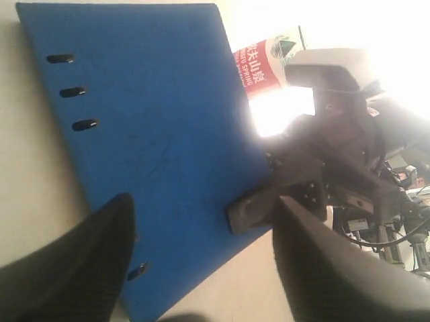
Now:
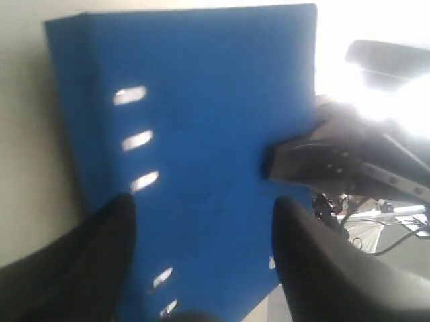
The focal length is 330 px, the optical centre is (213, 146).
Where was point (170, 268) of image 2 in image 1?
moved
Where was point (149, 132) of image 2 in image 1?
moved
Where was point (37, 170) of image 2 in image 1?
[31, 190]
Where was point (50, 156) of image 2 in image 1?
[44, 177]
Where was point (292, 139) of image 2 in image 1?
moved
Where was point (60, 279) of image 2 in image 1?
on the gripper
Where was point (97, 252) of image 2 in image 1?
on the gripper
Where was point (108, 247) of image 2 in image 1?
on the gripper
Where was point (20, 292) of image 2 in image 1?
on the gripper
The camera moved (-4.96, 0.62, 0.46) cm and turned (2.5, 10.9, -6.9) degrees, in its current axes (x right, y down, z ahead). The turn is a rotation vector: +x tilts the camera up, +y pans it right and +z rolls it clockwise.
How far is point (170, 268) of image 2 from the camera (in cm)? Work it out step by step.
Match in image 1: it moved, so can't triangulate
Depth by eye ≈ 16.7 cm
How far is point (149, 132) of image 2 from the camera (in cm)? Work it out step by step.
Match in image 1: it moved, so can't triangulate
Depth by eye ≈ 14.1 cm
